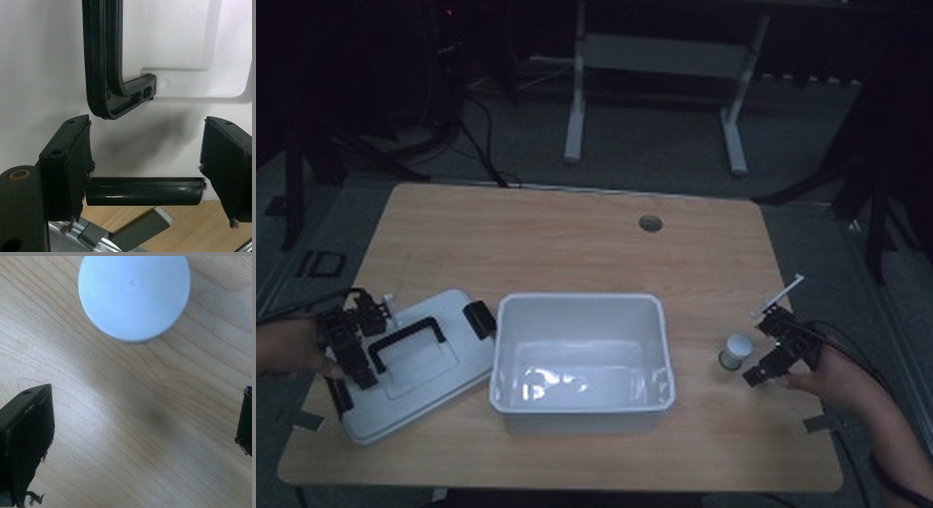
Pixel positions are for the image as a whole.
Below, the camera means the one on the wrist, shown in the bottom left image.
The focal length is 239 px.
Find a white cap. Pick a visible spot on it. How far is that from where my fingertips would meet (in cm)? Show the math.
Where the fingertips would meet: pixel (141, 401), depth: about 11.2 cm
White cap: pixel (135, 293), depth: about 8.5 cm
Ahead = object depth - fingertip depth = 8.5 - 11.2 = -2.7 cm
Right of the fingertips: about -0.4 cm
Down from the fingertips: about -4.0 cm
Distance = sqrt(ahead^2 + right^2 + down^2) = sqrt((-2.7)^2 + (-0.4)^2 + (-4.0)^2) = 4.8 cm
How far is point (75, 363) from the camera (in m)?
0.144
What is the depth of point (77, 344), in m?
0.142
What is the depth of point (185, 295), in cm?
8.4
